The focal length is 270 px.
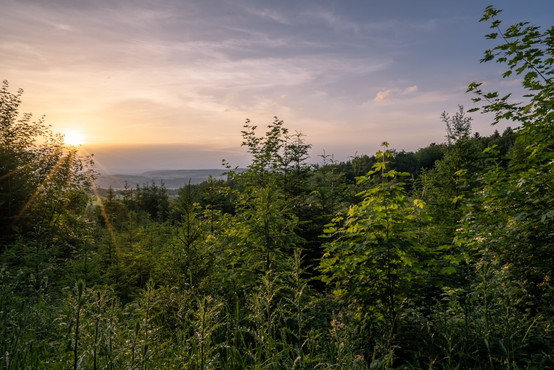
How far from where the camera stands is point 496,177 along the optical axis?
587 centimetres

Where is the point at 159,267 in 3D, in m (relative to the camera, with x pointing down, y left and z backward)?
(1.85, 2.64, -6.03)

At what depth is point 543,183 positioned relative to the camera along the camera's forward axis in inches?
184

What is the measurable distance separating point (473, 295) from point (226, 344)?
162 inches

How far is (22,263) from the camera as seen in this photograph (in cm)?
866

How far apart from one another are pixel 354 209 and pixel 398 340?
192 centimetres

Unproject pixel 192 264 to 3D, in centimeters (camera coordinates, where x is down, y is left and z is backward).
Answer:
(170, 180, -569)

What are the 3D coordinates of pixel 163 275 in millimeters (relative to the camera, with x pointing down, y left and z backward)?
(2040, 2544, -6008)

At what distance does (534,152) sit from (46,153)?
20.4 m

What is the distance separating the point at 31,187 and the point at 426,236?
57.7ft

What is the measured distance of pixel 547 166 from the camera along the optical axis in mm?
4914

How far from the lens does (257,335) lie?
232 centimetres

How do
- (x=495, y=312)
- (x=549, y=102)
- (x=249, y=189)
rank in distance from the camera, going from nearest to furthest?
(x=495, y=312) < (x=549, y=102) < (x=249, y=189)

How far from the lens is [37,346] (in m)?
2.85

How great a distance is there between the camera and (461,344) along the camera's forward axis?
3.74 m

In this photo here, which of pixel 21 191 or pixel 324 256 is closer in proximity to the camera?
pixel 324 256

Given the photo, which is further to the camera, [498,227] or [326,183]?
[326,183]

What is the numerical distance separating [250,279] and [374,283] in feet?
7.47

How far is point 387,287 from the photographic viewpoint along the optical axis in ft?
13.2

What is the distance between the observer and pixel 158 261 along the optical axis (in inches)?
250

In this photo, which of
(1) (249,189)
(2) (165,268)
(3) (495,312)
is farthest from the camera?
(1) (249,189)

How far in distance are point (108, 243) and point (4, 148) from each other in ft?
22.1

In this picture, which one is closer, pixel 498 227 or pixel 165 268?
pixel 498 227
